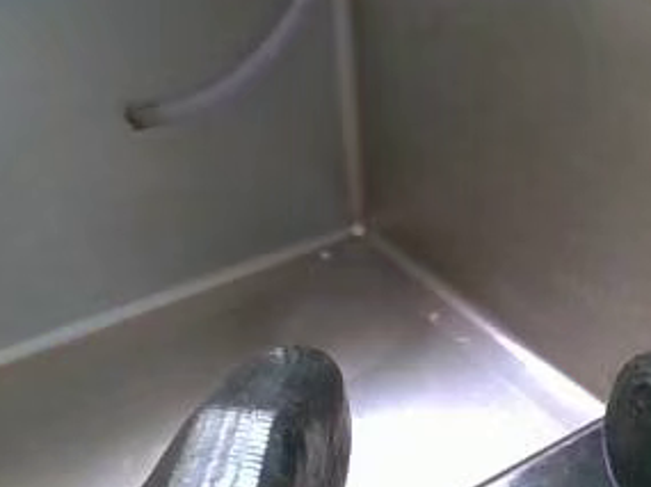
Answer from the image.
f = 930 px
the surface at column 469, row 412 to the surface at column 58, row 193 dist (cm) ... 26
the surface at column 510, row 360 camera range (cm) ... 51
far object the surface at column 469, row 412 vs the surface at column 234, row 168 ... surface at column 234, row 168
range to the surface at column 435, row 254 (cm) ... 56
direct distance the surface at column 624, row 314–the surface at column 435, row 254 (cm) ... 16
